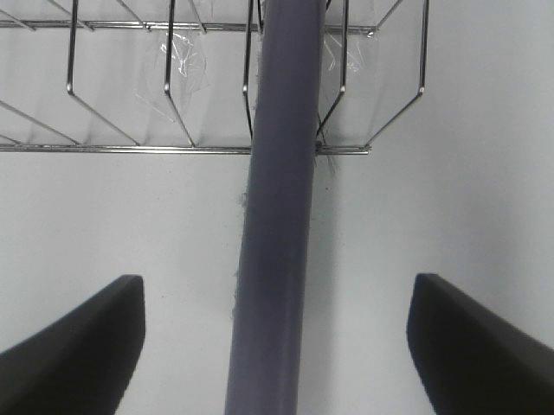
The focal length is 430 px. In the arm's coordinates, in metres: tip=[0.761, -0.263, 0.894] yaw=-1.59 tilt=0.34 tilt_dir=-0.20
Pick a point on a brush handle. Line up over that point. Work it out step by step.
Brush handle: at (277, 216)
Spot straight below the gripper: (266, 265)
Error right in the picture ≈ 0.005 m
Error up in the picture ≈ 0.020 m
Picture right, in the arm's axes = (cos(yaw), sin(yaw)) = (cos(-1.59), sin(-1.59)) = (-0.019, -1.000)
Picture up, in the arm's axes = (-sin(yaw), cos(yaw)) = (1.000, -0.019)
Move = error right * picture right + error up * picture up = 0.005 * (-0.019, -1.000) + 0.020 * (1.000, -0.019) = (0.020, -0.005) m
Goal = tip + move = (0.761, -0.263) + (0.020, -0.005) = (0.781, -0.268) m
Distance to move = sqrt(0.020^2 + (-0.005)^2) = 0.021 m
Lined up before the move (within 0.02 m)? 0.021 >= 0.02, so no
